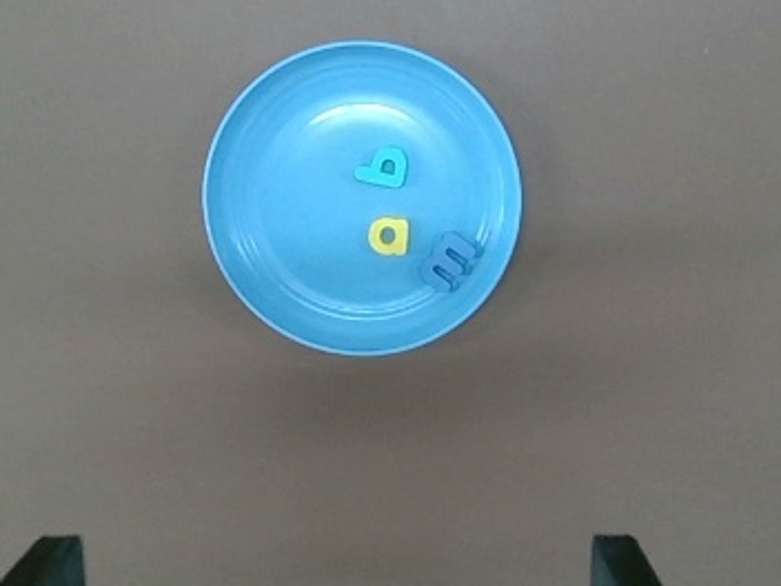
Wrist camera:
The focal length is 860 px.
Counting only the direction the gripper points, the blue plate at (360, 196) is ahead of the jaw tips by 0.393 m.
To be aimed dead at the blue plate, I should move in my camera view up.
